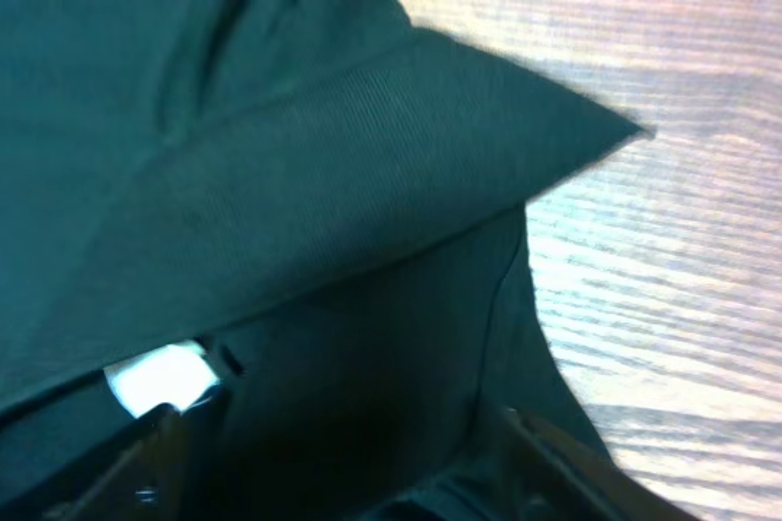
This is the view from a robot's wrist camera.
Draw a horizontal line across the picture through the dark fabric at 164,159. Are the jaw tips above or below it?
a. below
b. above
a
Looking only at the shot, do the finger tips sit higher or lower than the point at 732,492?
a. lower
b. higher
b
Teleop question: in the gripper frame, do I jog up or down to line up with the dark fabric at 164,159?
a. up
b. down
a
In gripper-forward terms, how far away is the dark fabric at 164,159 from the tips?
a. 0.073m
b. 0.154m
a
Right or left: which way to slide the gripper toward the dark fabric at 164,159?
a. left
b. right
a
